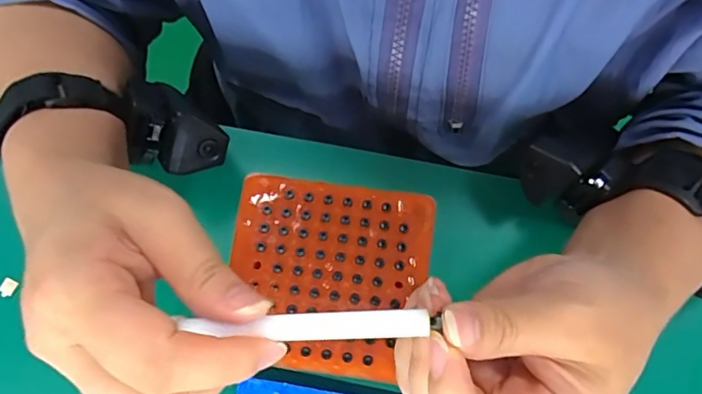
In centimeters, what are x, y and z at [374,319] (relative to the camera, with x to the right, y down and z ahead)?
(0.8, 3.9, 16.2)

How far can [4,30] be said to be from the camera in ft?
0.876

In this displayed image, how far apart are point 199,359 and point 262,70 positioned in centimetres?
19.8

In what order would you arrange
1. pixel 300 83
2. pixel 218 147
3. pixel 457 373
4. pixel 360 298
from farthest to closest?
1. pixel 300 83
2. pixel 218 147
3. pixel 360 298
4. pixel 457 373

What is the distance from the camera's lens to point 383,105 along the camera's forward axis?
290mm

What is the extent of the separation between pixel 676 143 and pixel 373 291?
175mm

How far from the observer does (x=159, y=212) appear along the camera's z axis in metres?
0.174

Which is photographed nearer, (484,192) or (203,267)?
(203,267)

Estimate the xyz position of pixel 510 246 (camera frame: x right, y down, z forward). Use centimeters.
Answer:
(9.6, 3.0, 30.5)

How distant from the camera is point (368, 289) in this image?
0.227 meters

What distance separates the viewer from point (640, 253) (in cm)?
20.9

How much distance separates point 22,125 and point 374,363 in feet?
0.618

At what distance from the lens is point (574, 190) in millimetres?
272

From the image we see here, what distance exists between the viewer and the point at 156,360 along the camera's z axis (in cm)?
14.1

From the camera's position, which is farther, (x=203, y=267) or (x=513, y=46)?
(x=513, y=46)

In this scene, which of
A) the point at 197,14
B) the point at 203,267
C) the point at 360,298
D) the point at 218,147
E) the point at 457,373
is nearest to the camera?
the point at 457,373

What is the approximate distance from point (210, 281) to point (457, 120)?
0.172 meters

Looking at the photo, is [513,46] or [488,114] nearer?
[513,46]

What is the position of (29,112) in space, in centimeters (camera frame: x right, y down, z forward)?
(-14.4, -3.8, 22.8)

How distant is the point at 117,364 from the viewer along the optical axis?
0.142 meters

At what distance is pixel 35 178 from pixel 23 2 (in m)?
0.133

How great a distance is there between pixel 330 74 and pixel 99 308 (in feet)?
0.631

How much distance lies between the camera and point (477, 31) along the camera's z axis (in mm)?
241
